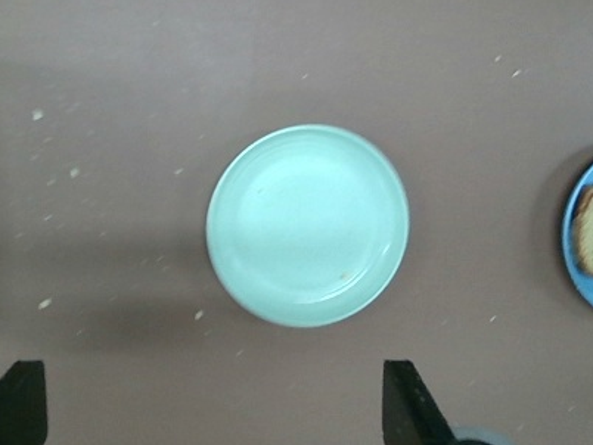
Question: Judging by the image, how wide do you think the mint-green plate at [309, 209] is? Report lengths in centimetres. Reply in plain English.
Answer: Close to 20.3 centimetres.

